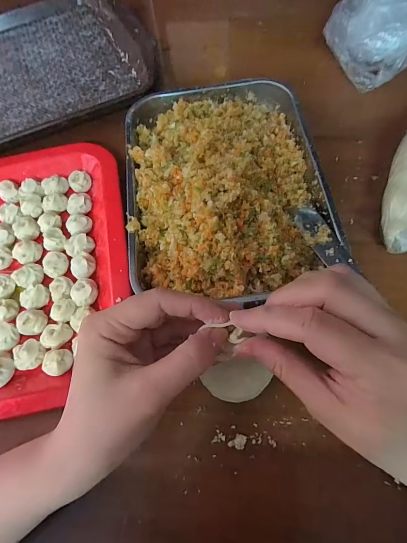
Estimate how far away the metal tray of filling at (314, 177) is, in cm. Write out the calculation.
Edges: (242, 80), (243, 307)
Real size ≈ 22.4 cm
Size in the image = √((243 − 242)² + (307 − 80)²) = 227 px
Focal length ≈ 300 px
Depth = focal length × real size ÷ size in the image = 300 × 22.4 ÷ 227 = 29.6 cm
